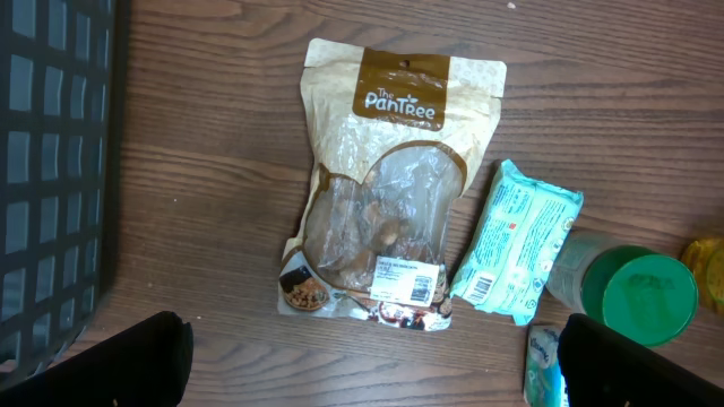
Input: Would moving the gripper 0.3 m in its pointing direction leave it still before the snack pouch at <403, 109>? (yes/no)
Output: no
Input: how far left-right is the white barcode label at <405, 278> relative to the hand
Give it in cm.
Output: 3.3 cm right
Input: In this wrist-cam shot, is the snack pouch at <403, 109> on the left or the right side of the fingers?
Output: right
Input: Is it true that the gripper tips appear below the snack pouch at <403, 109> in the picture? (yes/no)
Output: yes
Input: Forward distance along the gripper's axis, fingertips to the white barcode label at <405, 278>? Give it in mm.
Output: 160 mm
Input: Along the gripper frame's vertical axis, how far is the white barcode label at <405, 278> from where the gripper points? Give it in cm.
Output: 10.5 cm down
